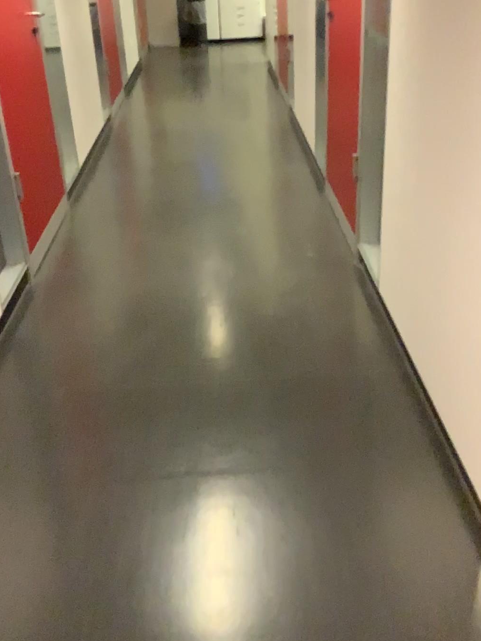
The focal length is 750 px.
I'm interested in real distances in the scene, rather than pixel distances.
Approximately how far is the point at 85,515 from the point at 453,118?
1.42 metres

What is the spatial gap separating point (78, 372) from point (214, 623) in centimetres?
123

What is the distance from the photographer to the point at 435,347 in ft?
7.00

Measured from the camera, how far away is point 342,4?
3.34 m

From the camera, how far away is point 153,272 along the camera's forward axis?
347cm

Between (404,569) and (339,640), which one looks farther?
(404,569)

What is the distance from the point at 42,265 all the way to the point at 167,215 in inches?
33.8

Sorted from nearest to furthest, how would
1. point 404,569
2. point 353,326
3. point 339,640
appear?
point 339,640
point 404,569
point 353,326

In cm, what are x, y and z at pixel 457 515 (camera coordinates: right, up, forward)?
(56, -50, 196)

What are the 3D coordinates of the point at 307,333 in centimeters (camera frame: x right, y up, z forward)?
(26, -5, 289)

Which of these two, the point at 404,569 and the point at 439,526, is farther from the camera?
the point at 439,526

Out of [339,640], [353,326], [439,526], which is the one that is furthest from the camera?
[353,326]

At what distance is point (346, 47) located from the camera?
3.31 meters

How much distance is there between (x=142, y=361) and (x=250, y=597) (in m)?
1.16

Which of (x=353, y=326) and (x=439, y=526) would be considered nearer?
(x=439, y=526)

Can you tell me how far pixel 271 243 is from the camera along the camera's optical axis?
373cm

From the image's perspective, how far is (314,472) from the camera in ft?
7.07

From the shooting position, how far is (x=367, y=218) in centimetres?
321

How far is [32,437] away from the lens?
236 cm

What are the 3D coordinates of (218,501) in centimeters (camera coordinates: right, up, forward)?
(-6, -49, 206)

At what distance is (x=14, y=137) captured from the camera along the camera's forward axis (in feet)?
11.0

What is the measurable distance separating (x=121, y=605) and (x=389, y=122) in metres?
1.87

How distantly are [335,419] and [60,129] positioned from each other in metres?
2.62
